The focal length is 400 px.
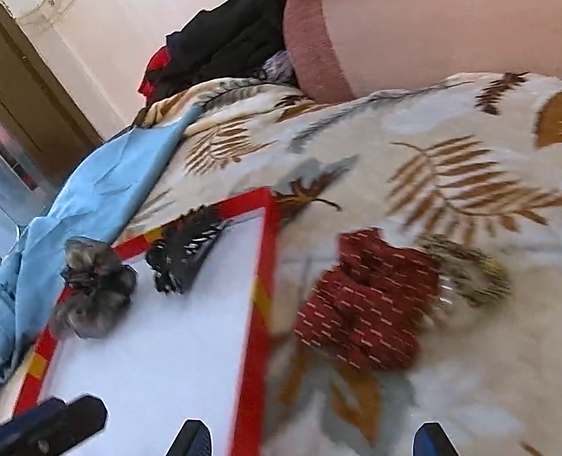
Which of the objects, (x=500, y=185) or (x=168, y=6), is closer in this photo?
(x=500, y=185)

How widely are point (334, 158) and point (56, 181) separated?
1067mm

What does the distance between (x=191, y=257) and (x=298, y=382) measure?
17.4 centimetres

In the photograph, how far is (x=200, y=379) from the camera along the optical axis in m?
0.259

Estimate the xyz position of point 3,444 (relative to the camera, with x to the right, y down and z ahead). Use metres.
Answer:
(-0.113, 0.076, 0.114)

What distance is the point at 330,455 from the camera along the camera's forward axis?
18.6 centimetres

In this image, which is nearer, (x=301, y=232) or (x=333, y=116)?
(x=301, y=232)

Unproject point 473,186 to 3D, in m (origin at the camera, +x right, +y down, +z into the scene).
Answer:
(0.150, -0.039, 0.295)

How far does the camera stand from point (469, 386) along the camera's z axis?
0.181 meters

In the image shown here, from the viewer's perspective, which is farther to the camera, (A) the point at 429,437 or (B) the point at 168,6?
(B) the point at 168,6

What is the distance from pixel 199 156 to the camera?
592 mm

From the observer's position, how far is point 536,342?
18.1cm

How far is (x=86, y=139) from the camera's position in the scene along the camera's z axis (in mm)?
1237

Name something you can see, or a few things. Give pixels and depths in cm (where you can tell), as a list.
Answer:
- gold-patterned hair band (476, 271)
- red-rimmed white tray (263, 291): 28.5 cm
- blue cloth (56, 238): 60.3 cm
- dark red scrunchie (371, 310): 20.0 cm
- grey sheer scrunchie (96, 287): 36.4 cm

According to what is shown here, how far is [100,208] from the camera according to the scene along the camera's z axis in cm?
64.2

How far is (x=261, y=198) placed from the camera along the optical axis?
1.258 feet

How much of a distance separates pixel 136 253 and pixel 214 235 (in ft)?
0.351

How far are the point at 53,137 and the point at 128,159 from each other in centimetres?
64.6
